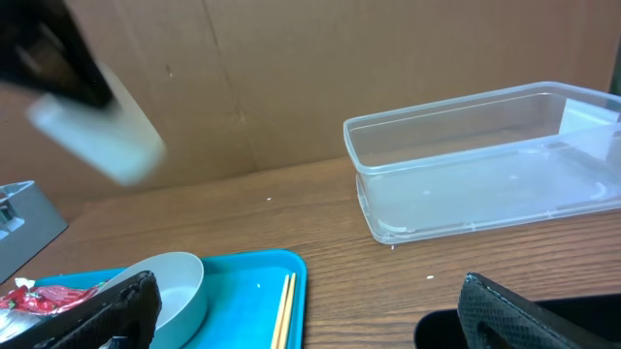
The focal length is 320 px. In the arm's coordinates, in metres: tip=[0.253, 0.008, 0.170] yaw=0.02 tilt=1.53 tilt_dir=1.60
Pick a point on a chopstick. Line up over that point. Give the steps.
Chopstick: pixel (283, 318)
Where the gripper would land: below the picture
Offset right in the picture: about -0.061 m
Offset up in the picture: about 0.137 m
Picture right, in the arm's axes = (cos(yaw), sin(yaw)) = (cos(0.02), sin(0.02)) = (1.000, 0.020)
Picture up, in the arm's axes = (-sin(yaw), cos(yaw)) = (-0.020, 1.000)
Move = offset right * picture right + offset up * picture up = -0.061 * (1.000, 0.020) + 0.137 * (-0.020, 1.000) = (-0.064, 0.136) m
New position = tip + move = (0.253, 0.008) + (-0.064, 0.136) = (0.189, 0.144) m
Distance to move = sqrt((-0.064)^2 + 0.136^2) = 0.150 m
Lined up before moving (within 0.02 m)? 0.150 >= 0.02, so no
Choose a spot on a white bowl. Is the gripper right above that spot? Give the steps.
White bowl: pixel (178, 269)
Where the gripper would land: below the picture
Offset right in the picture: about -0.188 m
Offset up in the picture: about 0.204 m
Picture right, in the arm's axes = (cos(yaw), sin(yaw)) = (cos(0.02), sin(0.02)) = (1.000, 0.020)
Picture up, in the arm's axes = (-sin(yaw), cos(yaw)) = (-0.020, 1.000)
Move = offset right * picture right + offset up * picture up = -0.188 * (1.000, 0.020) + 0.204 * (-0.020, 1.000) = (-0.192, 0.200) m
New position = tip + move = (0.253, 0.008) + (-0.192, 0.200) = (0.061, 0.208) m
Distance to move = sqrt((-0.192)^2 + 0.200^2) = 0.277 m
Lined up (within 0.02 m)? 0.277 >= 0.02, so no
